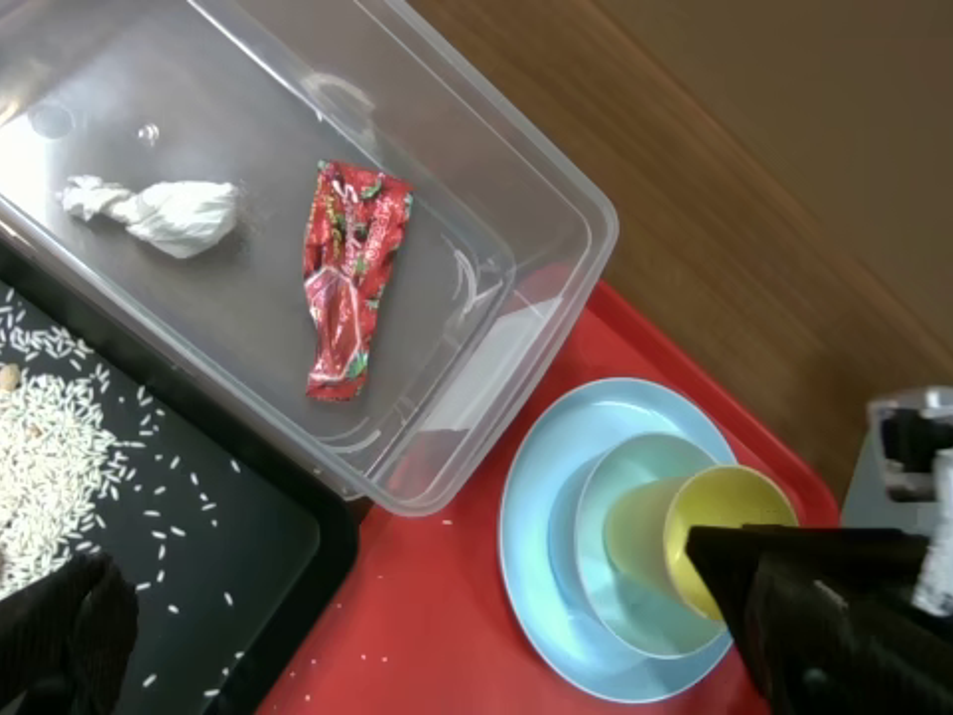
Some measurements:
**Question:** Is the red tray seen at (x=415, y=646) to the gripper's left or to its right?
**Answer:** left

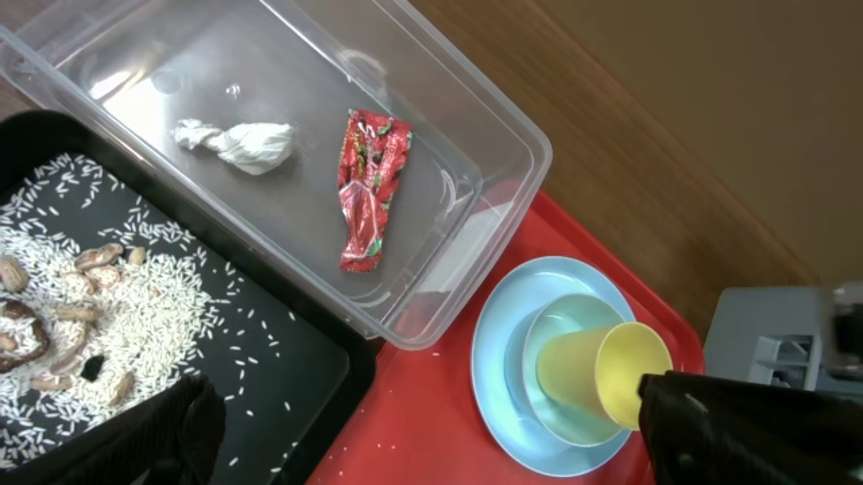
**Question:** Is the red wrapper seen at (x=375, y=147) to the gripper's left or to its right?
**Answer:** left

